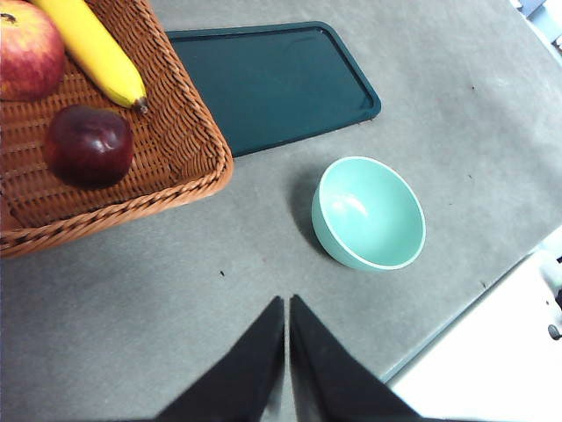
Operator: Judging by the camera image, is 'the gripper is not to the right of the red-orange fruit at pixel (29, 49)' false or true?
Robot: false
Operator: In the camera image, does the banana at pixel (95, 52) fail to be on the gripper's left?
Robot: no
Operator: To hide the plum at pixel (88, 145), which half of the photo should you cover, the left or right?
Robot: left
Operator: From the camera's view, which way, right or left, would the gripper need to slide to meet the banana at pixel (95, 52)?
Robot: left
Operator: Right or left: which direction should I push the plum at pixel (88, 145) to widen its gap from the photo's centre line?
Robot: left
